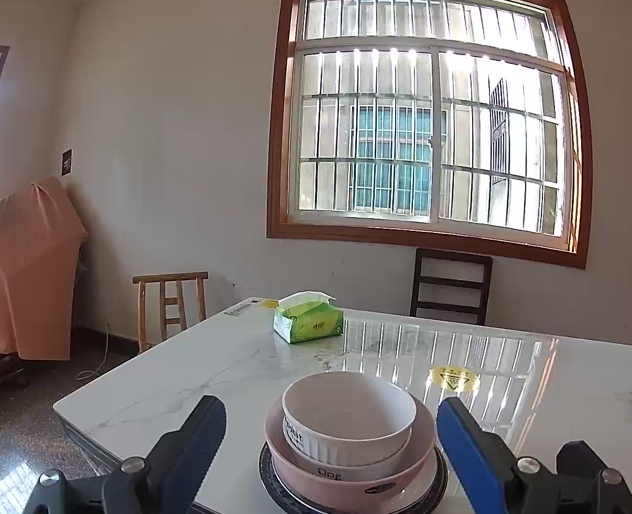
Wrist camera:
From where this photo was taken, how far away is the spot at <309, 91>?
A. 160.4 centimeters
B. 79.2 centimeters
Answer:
A. 160.4 centimeters
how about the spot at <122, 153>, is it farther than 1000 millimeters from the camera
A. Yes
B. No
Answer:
A. Yes
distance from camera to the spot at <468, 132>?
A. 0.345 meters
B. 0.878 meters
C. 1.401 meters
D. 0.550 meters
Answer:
C. 1.401 meters
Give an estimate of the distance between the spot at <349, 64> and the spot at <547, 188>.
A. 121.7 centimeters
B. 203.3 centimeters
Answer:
A. 121.7 centimeters
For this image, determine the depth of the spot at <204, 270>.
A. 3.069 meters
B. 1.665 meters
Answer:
B. 1.665 meters
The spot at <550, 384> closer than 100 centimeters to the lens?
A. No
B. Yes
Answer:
B. Yes
